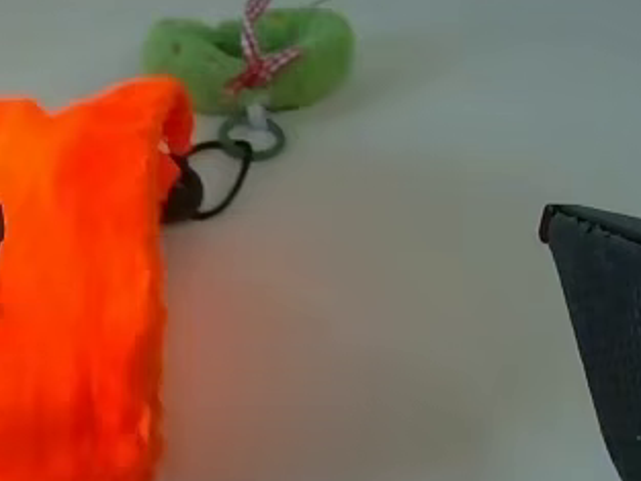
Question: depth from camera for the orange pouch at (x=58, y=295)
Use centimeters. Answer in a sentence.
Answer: In camera coordinates, the orange pouch at (x=58, y=295) has a depth of 16 centimeters.

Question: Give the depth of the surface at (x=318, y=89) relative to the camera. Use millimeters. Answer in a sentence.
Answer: The distance between the lens and the surface at (x=318, y=89) is 298 millimeters.

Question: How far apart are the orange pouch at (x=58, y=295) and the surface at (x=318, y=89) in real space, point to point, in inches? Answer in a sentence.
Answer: As the crow flies, the orange pouch at (x=58, y=295) to the surface at (x=318, y=89) is 6 inches.

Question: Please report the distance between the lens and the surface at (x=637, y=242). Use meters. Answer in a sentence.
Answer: The estimated depth of the surface at (x=637, y=242) from the camera is 0.09 meters.

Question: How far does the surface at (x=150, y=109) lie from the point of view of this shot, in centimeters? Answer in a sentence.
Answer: In camera coordinates, the surface at (x=150, y=109) has a depth of 20 centimeters.

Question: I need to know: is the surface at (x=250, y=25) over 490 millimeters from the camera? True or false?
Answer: False

